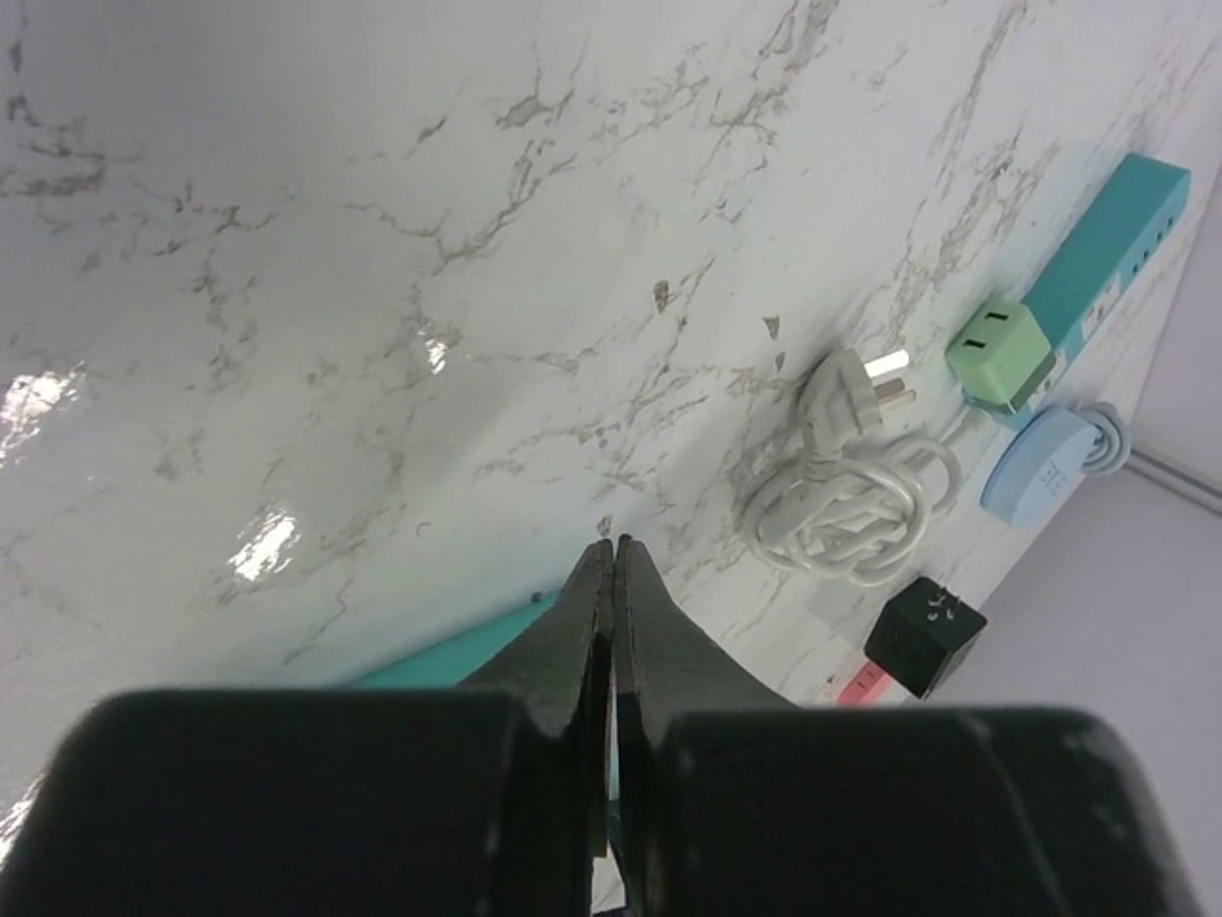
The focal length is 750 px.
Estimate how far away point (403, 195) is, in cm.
15.0
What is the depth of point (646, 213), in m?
0.20
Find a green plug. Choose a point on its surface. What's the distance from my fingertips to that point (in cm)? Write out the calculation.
Where the fingertips would meet: at (613, 555), depth ≈ 14.9 cm
Green plug: at (999, 358), depth ≈ 36.7 cm
Ahead = object depth - fingertip depth = 36.7 - 14.9 = 21.8 cm
Right of the fingertips ≈ 18.8 cm
Down from the fingertips ≈ -7.0 cm
Total distance = √(ahead² + right² + down²) = √(21.8² + 18.8² + (-7.0)²) = 29.6 cm
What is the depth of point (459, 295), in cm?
17.1
